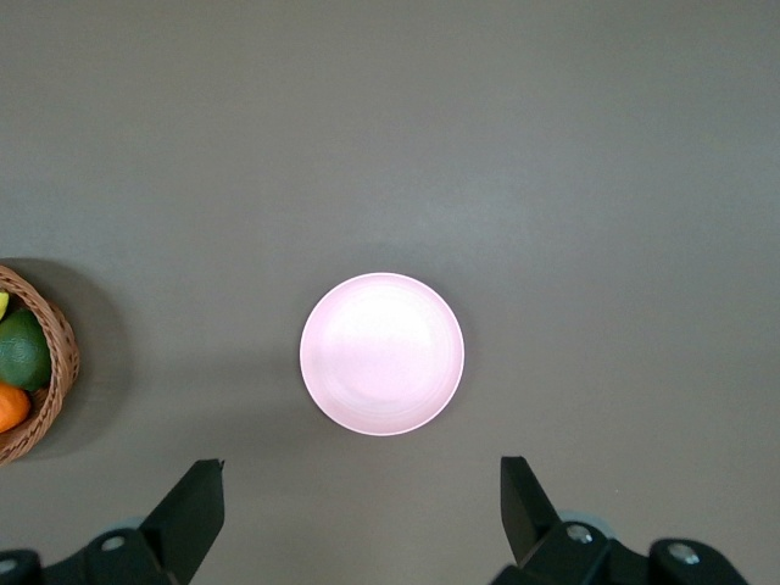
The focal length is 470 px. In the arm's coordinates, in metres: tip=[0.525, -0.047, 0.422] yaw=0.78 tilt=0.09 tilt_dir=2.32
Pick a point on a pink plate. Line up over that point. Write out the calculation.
Pink plate: at (382, 355)
Spot straight below the gripper: (380, 334)
Error right in the image: about 0.002 m
Error up in the image: about -0.025 m
Image right, in the arm's axes = (cos(yaw), sin(yaw)) = (cos(0.78), sin(0.78)) = (0.711, 0.703)
Image up, in the arm's axes = (-sin(yaw), cos(yaw)) = (-0.703, 0.711)
Move = error right * image right + error up * image up = 0.002 * (0.711, 0.703) + (-0.025) * (-0.703, 0.711) = (0.019, -0.016) m
Goal = tip + move = (0.525, -0.047) + (0.019, -0.016) = (0.544, -0.063) m
Distance to move = sqrt(0.019^2 + (-0.016)^2) = 0.025 m
Lined up to begin with (within 0.02 m)? 0.025 >= 0.02, so no
